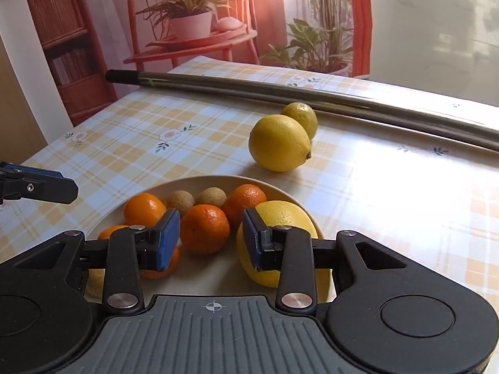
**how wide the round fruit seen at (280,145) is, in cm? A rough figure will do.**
6 cm

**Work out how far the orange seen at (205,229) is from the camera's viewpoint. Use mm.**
209 mm

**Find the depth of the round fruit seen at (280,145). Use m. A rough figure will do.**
0.27 m

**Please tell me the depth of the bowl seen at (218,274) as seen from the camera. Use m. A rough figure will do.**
0.21 m

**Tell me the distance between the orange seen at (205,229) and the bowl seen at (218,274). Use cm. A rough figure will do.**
4 cm

